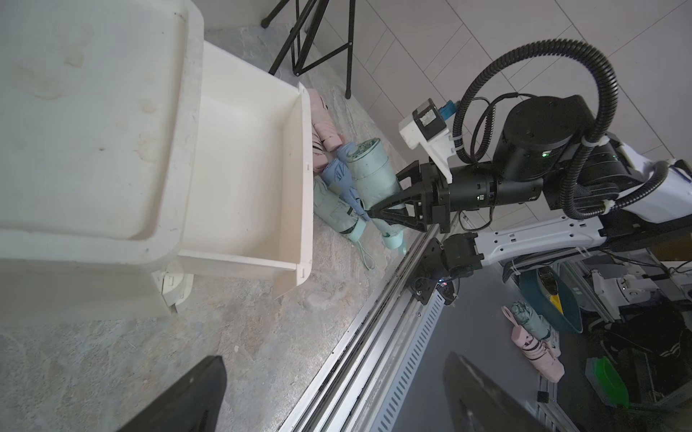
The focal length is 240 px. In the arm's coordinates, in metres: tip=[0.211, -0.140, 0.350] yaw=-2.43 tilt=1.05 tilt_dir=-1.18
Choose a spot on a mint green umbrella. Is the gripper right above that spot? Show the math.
Mint green umbrella: at (370, 168)
Going straight down, the gripper lands at: (226, 365)
Gap right in the picture ≈ 0.117 m
Gap up in the picture ≈ 0.227 m
Picture right, in the arm's axes = (cos(yaw), sin(yaw)) = (cos(-2.43), sin(-2.43)) = (-0.757, -0.653)
Picture up, in the arm's axes = (-sin(yaw), cos(yaw)) = (0.653, -0.757)
Move = gap right × picture right + gap up × picture up = 0.117 × (-0.757, -0.653) + 0.227 × (0.653, -0.757) = (0.060, -0.248) m
New position = tip + move = (0.211, -0.140) + (0.060, -0.248) = (0.271, -0.388) m
Distance to move = √(0.060² + (-0.248)²) = 0.255 m
Lined up (within 0.02 m)? 0.255 ≥ 0.02, so no
